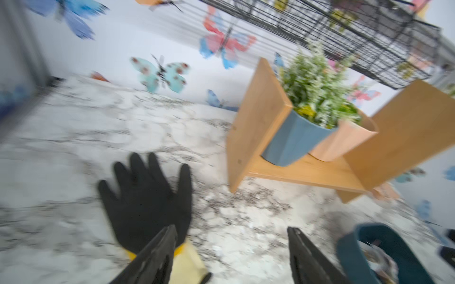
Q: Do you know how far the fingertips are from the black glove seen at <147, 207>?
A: The fingertips are 214 millimeters from the black glove seen at <147, 207>.
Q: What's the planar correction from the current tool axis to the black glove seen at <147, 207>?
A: The sideways and vertical offset from the gripper's axis to the black glove seen at <147, 207> is 132 millimeters left and 113 millimeters down.
